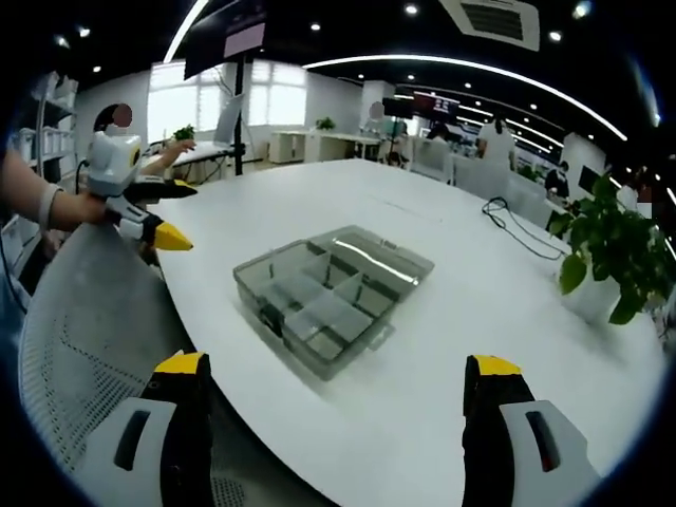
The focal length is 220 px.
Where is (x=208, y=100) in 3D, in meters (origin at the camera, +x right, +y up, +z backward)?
(-2.531, 3.062, -2.968)

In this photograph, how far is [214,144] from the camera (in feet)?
2.84

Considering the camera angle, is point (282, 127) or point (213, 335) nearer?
point (213, 335)

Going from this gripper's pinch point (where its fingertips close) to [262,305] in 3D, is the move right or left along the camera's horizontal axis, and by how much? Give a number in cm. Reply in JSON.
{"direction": "left", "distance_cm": 8.1}

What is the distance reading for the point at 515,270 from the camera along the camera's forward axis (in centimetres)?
38.6

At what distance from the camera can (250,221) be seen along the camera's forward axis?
0.45 m

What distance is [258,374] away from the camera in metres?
0.19

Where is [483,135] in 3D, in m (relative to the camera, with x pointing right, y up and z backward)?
(1.414, 1.210, -1.617)

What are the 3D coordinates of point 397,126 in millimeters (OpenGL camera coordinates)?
(939, 2134, -3063)

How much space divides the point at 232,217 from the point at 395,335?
422mm

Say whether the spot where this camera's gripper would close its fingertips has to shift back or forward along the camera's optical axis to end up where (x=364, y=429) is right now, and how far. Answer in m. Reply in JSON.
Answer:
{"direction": "forward", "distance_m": 0.026}

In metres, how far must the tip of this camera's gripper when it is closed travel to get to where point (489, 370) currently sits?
0.08

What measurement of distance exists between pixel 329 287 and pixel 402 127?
370.2cm

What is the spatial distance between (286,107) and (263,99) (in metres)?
0.60

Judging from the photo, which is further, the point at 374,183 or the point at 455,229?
the point at 374,183

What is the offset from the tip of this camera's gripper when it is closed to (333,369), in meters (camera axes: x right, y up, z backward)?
(-0.010, -0.038, -0.060)

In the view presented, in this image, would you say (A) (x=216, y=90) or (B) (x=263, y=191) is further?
(A) (x=216, y=90)

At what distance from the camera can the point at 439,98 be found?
6.368 feet

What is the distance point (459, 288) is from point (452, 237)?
20.4cm

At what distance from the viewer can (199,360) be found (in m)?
0.09

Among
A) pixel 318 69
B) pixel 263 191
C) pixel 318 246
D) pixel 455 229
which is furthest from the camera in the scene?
pixel 318 69

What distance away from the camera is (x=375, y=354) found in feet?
0.72

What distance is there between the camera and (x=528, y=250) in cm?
48.8

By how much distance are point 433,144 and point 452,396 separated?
2.13 meters

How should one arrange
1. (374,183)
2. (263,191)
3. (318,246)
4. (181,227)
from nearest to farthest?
(318,246)
(181,227)
(263,191)
(374,183)

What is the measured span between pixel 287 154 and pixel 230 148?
3936 millimetres

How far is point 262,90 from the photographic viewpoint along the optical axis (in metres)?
3.55
